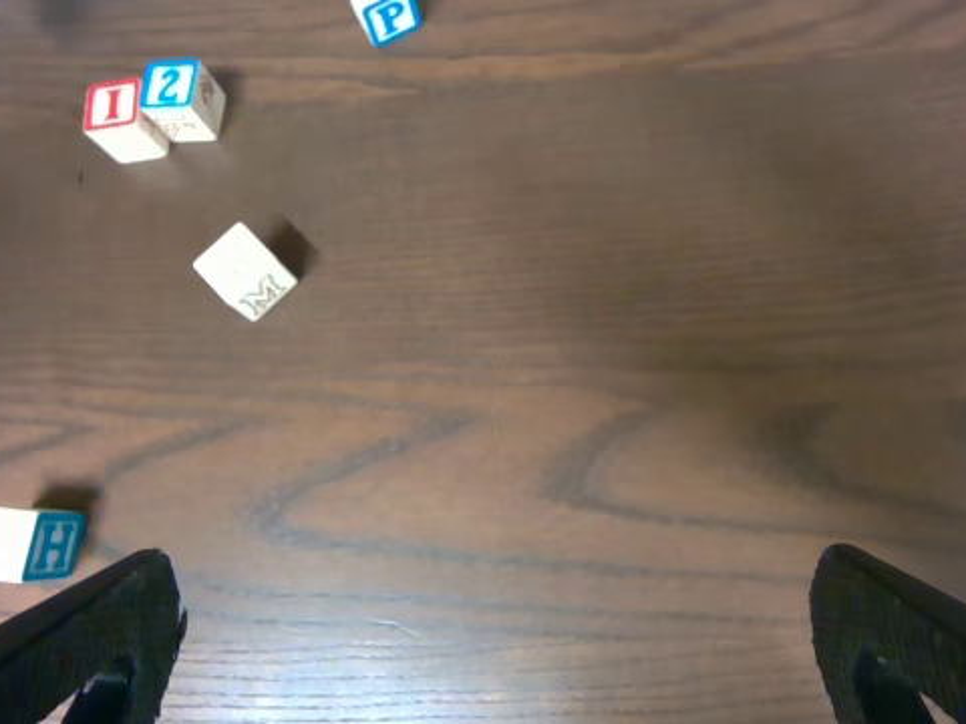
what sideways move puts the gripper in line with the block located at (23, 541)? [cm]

20.2 cm to the left

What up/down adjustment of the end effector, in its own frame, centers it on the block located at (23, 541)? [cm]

11.8 cm down

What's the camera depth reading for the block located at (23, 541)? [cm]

about 28.1 cm

